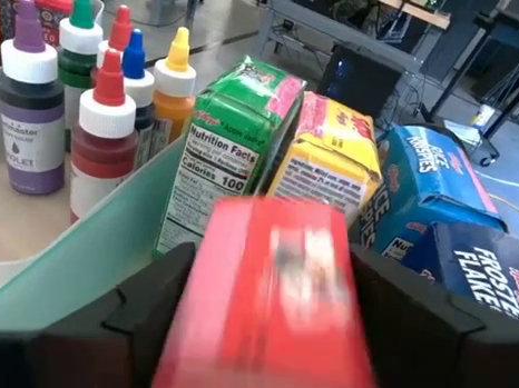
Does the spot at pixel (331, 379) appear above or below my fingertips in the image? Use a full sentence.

In the image, the spot at pixel (331, 379) is below the fingertips.

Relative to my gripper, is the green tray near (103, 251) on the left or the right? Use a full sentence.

Compared with the jaws, the green tray is off to the left.

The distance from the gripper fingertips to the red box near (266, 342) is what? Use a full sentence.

From the end effector fingertips to the red box near (266, 342) it is 0.042 m.

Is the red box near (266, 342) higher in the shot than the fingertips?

No.

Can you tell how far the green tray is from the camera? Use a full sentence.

The distance from the camera to the green tray is 0.184 m.

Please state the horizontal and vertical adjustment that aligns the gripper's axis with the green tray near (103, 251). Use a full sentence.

In gripper coordinates, pointing the fingers straight at the green tray near (103, 251) calls for a shift of 0.080 m to the left and 0.035 m down.

